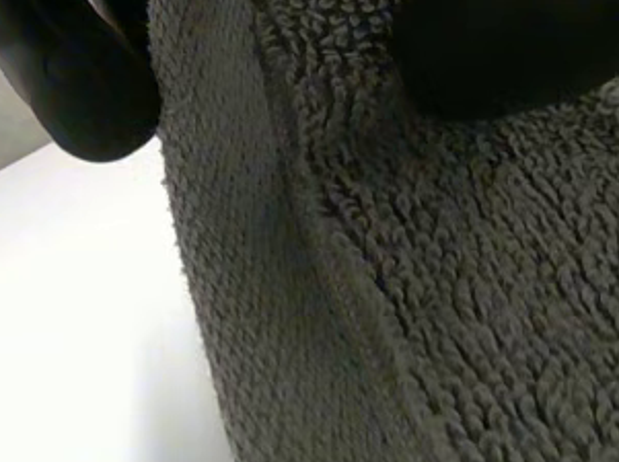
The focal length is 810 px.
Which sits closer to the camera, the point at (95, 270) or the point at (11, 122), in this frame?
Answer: point at (95, 270)
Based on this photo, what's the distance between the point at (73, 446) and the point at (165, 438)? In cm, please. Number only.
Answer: 3.8
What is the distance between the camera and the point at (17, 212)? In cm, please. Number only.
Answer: 46.5
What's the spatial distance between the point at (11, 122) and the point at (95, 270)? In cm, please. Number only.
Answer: 23.8
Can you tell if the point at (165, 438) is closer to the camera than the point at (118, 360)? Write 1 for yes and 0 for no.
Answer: 1
